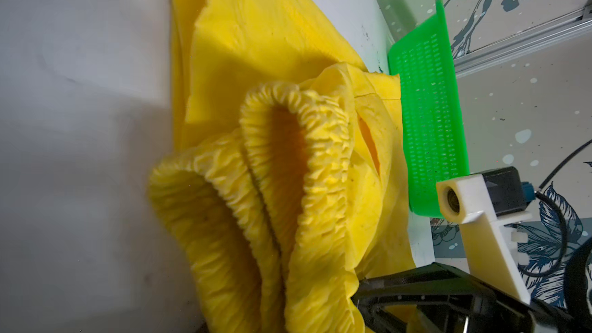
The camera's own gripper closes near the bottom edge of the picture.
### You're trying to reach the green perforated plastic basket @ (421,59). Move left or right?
right

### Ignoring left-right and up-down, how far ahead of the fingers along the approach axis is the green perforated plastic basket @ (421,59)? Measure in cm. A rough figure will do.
~37 centimeters

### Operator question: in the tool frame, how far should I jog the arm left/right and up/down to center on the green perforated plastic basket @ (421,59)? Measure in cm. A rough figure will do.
18 centimeters right; 9 centimeters up

